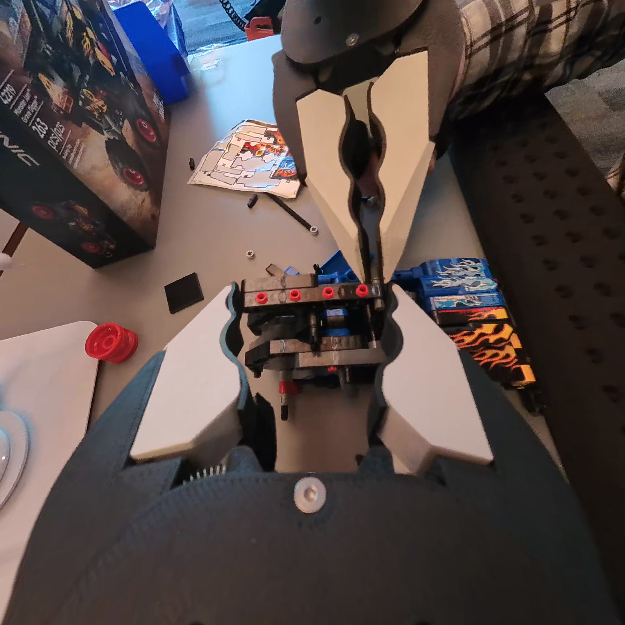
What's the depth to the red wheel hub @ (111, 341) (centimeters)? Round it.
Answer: 22
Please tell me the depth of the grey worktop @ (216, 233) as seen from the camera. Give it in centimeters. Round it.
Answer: 27
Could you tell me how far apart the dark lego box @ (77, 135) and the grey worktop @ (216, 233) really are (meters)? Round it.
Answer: 0.12
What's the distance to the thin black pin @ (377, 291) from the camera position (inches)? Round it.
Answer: 5
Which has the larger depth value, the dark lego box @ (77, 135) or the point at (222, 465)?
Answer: dark lego box @ (77, 135)
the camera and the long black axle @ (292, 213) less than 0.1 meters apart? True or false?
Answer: false
